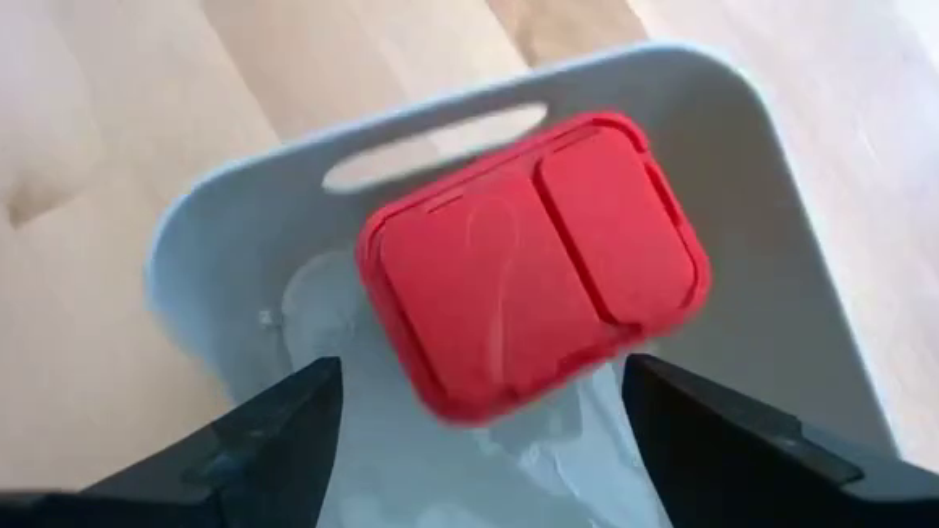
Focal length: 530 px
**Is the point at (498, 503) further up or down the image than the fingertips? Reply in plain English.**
In the image, the point at (498, 503) appears further down.

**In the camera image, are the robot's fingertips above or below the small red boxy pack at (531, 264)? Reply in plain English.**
In the camera image, the robot's fingertips are below the small red boxy pack at (531, 264).

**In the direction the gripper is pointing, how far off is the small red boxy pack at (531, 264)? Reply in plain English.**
Depth-wise, along the approach, the small red boxy pack at (531, 264) lies in front of the fingers by 0.5cm.

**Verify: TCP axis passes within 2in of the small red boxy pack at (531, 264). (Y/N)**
Y

